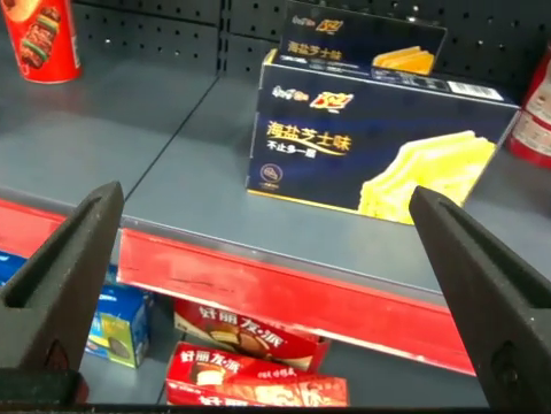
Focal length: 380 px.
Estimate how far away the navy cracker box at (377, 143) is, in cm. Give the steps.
Physical size ≈ 17.0 cm
Endpoints: (254, 123), (488, 161)
Size in the image = sqrt((488 - 254)^2 + (161 - 123)^2) = 237 px
Depth = focal length * physical size / size in the image = 380 * 17.0 / 237 = 27.3 cm
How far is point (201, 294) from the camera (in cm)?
26.8
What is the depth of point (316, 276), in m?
0.257
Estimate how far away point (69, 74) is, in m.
0.429
